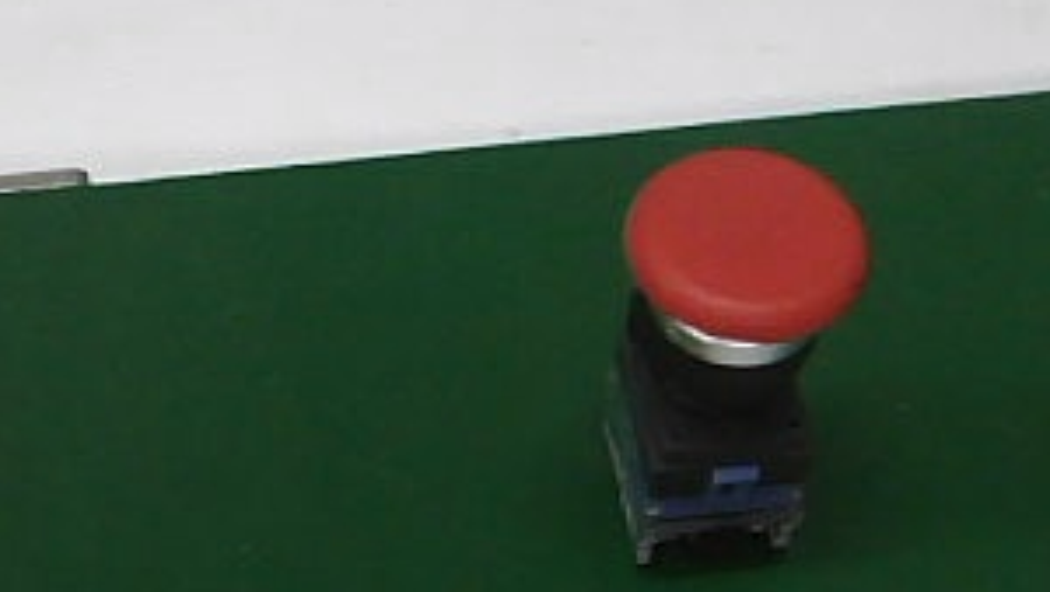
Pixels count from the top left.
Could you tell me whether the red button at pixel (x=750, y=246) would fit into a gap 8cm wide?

yes

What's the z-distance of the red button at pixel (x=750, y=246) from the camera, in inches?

10

